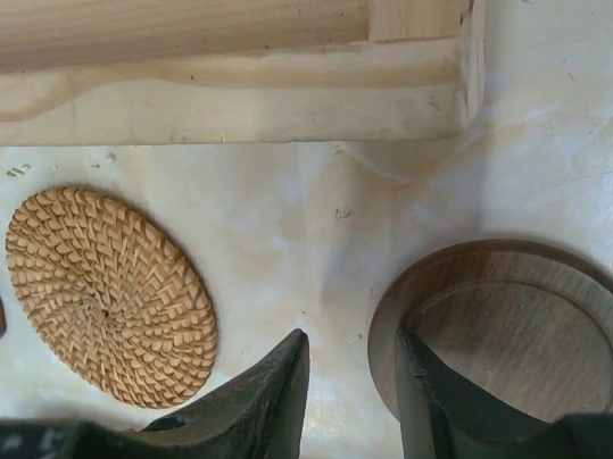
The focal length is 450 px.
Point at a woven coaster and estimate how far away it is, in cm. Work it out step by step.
Position in the image: (107, 290)
Opposite edges: (21, 206), (201, 386)
Size in pixels = sqrt((201 - 21)^2 + (386 - 206)^2) = 255 px
Physical size ≈ 10.4 cm
Distance from the camera = focal length * physical size / size in pixels = 450 * 10.4 / 255 = 18.4 cm
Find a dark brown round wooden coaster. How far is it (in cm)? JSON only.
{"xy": [519, 315], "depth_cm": 13.7}
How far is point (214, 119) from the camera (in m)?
0.086
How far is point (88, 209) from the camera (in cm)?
17.1
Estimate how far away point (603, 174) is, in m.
0.117
